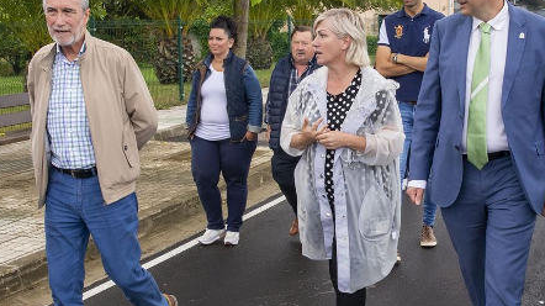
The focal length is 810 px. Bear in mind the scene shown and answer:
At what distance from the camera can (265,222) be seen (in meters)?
7.69

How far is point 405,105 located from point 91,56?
2869 mm

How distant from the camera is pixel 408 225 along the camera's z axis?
719 centimetres

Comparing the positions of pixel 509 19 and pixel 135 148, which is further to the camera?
pixel 135 148

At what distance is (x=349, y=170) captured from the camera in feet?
12.9

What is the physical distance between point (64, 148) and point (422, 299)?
250 cm

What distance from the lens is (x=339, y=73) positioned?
4.05 metres

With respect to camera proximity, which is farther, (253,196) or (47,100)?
(253,196)

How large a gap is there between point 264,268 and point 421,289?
131cm

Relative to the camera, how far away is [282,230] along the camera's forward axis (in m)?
7.37

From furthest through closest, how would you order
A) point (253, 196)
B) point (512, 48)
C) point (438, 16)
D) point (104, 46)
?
point (253, 196) → point (438, 16) → point (104, 46) → point (512, 48)

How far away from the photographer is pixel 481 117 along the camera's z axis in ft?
11.6

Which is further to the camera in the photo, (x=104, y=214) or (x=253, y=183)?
(x=253, y=183)

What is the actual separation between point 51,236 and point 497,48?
7.66 feet

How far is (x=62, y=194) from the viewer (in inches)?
161

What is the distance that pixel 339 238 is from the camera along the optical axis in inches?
155

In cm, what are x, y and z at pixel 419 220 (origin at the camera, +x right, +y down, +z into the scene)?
(135, 62, 732)

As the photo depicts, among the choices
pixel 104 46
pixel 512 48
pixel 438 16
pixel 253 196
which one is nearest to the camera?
pixel 512 48

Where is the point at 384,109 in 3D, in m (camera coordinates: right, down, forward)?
(0.55, -0.22, 3.99)

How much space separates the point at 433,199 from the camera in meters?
3.71

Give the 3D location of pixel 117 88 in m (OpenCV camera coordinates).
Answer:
(-0.76, -0.32, 4.13)

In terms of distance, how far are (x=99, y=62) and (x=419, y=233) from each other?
3.65 meters

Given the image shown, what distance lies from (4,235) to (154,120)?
3228 mm
